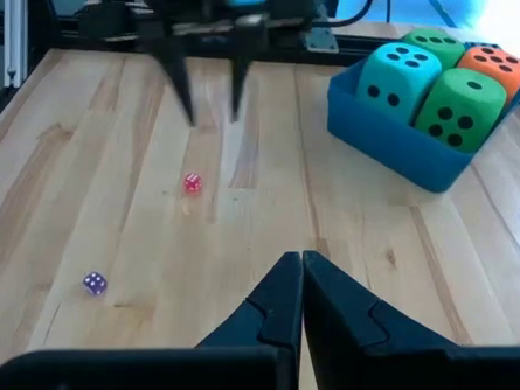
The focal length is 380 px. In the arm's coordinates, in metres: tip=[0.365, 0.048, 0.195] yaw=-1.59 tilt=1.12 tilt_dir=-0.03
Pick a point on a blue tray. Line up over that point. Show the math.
Blue tray: at (388, 148)
Where the gripper would land: below the picture
Error right in the picture ~ 0.127 m
Error up in the picture ~ 0.293 m
Picture right, in the arm's axes = (cos(yaw), sin(yaw)) = (cos(-1.59), sin(-1.59)) = (-0.019, -1.000)
Picture up, in the arm's axes = (-sin(yaw), cos(yaw)) = (1.000, -0.019)
Move = error right * picture right + error up * picture up = 0.127 * (-0.019, -1.000) + 0.293 * (1.000, -0.019) = (0.291, -0.133) m
Goal = tip + move = (0.365, 0.048) + (0.291, -0.133) = (0.656, -0.085) m
Length of the move = sqrt(0.291**2 + (-0.133)**2) = 0.320 m
Lined up before the move (within 0.02 m)? 0.320 >= 0.02, so no
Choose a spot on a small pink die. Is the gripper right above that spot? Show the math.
Small pink die: at (191, 185)
Where the gripper would land: below the picture
Error right in the picture ~ -0.092 m
Error up in the picture ~ 0.232 m
Picture right, in the arm's axes = (cos(yaw), sin(yaw)) = (cos(-1.59), sin(-1.59)) = (-0.019, -1.000)
Picture up, in the arm's axes = (-sin(yaw), cos(yaw)) = (1.000, -0.019)
Move = error right * picture right + error up * picture up = -0.092 * (-0.019, -1.000) + 0.232 * (1.000, -0.019) = (0.234, 0.088) m
Goal = tip + move = (0.365, 0.048) + (0.234, 0.088) = (0.599, 0.136) m
Length of the move = sqrt(0.234**2 + 0.088**2) = 0.250 m
Lined up (within 0.02 m)? 0.250 >= 0.02, so no
